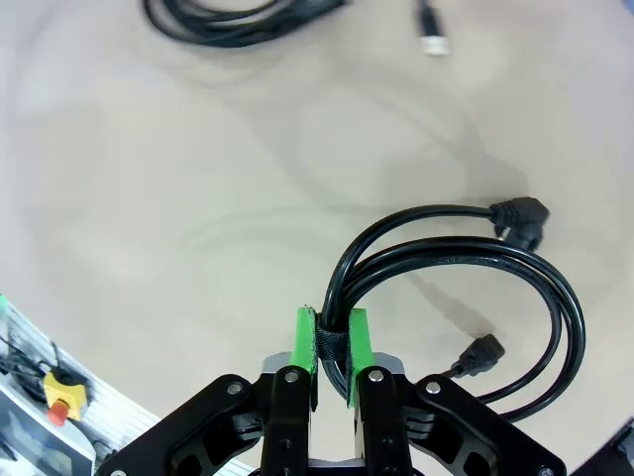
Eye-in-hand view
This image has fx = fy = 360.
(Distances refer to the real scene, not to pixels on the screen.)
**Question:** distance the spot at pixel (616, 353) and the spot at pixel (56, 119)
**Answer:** 58.2 centimetres

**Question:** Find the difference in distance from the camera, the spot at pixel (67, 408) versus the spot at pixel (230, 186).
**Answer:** 23.5 centimetres

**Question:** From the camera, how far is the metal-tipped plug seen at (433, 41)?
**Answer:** 19.7 centimetres

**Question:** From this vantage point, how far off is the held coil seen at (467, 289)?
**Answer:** 25.6 centimetres

